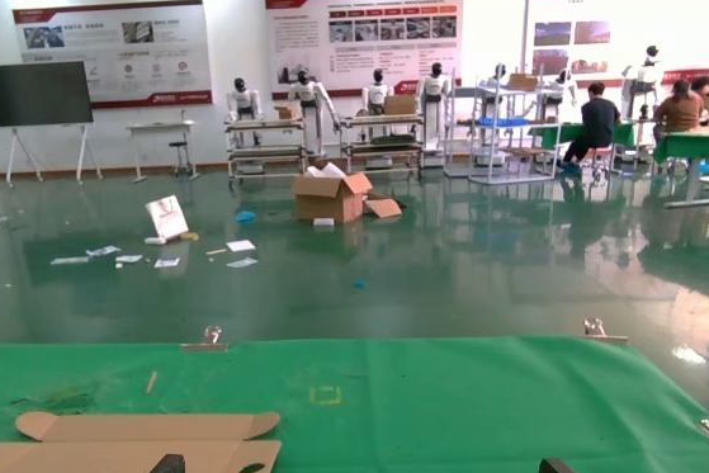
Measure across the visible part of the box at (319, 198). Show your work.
Physical size ≈ 58.7 cm
Endpoints: (296, 198), (362, 198)
Apparent size = 362 - 296 = 66 px
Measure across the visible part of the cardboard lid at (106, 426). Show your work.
Physical size ≈ 29.9 cm
Endpoints: (17, 426), (274, 426)
Apparent size = 274 - 17 = 257 px
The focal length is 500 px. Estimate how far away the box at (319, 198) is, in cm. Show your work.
Depth = focal length × physical size / apparent size = 500 × 58.7 / 66 = 444.7 cm
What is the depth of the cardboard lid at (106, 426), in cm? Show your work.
Depth = focal length × physical size / apparent size = 500 × 29.9 / 257 = 58.2 cm
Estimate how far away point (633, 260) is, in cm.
363.4
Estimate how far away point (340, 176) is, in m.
4.26
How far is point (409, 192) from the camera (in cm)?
586.6
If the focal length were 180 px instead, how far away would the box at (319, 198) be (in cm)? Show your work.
Depth = focal length × physical size / apparent size = 180 × 58.7 / 66 = 160.1 cm
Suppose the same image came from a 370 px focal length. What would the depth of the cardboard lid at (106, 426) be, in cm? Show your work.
Depth = focal length × physical size / apparent size = 370 × 29.9 / 257 = 43.0 cm
